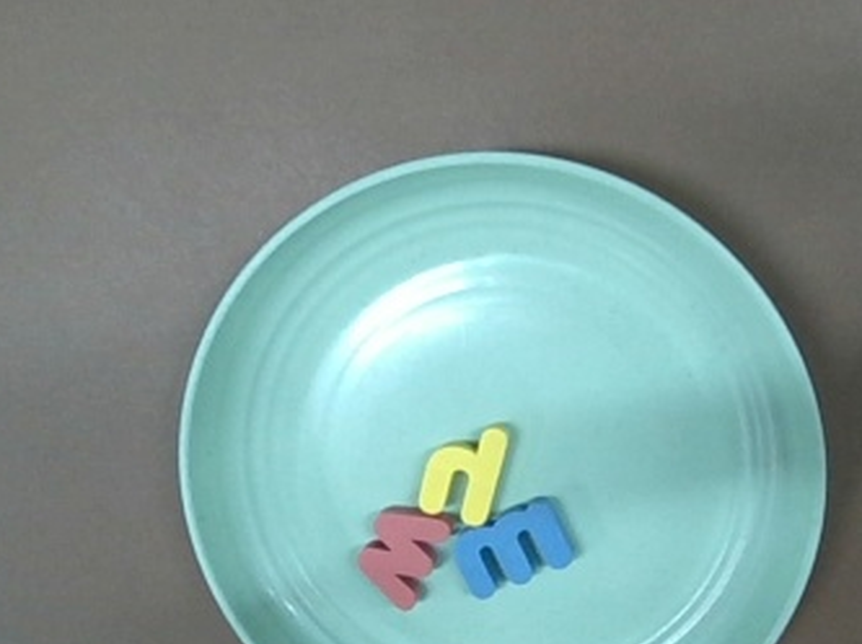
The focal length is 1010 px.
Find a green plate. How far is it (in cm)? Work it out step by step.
Position in the image: (635, 417)
Edge pixels: (182, 464), (824, 464)
Span in the image = 824 - 182 = 642 px
Real span ≈ 19.8 cm
Distance = focal length × real span / span in the image = 1010 × 19.8 / 642 = 31.1 cm
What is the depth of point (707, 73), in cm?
29.7
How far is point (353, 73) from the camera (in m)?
0.309
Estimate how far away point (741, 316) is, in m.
0.294
